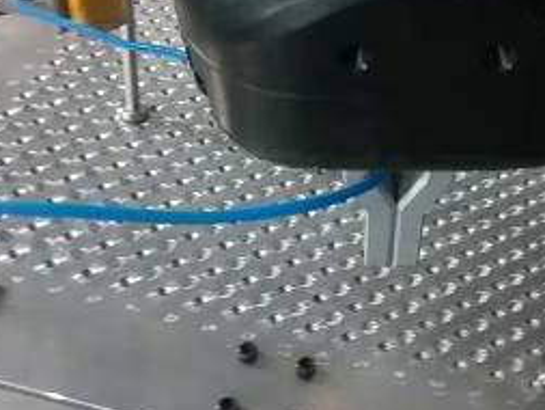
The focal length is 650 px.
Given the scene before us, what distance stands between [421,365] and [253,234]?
12.3 cm

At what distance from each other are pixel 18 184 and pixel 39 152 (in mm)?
28

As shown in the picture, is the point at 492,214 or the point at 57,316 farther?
the point at 492,214

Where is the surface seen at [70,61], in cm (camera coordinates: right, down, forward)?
(-14.0, -10.0, 48.1)

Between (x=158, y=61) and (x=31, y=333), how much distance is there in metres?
0.234

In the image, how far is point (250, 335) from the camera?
13.32 inches

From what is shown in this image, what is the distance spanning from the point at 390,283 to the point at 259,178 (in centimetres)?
11.0

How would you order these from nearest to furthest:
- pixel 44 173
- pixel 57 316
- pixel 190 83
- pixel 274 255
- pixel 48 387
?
pixel 48 387 → pixel 57 316 → pixel 274 255 → pixel 44 173 → pixel 190 83

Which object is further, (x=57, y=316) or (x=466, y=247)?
(x=466, y=247)

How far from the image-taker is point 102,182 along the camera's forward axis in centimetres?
40.2

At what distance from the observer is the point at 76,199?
1.295ft

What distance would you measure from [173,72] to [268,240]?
0.556 ft

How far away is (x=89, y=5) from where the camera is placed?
0.913 ft

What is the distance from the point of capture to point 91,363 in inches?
12.61

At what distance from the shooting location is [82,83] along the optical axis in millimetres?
465

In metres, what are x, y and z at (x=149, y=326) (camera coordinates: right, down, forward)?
(-0.061, 0.061, 0.337)

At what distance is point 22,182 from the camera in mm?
396

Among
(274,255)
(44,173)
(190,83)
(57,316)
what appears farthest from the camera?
(190,83)

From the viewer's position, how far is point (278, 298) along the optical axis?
35.5cm

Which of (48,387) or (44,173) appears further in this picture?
(44,173)

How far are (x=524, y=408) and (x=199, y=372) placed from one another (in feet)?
0.540

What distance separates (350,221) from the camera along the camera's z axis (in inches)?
15.75

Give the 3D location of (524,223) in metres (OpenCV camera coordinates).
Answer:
(0.165, 0.012, 0.415)
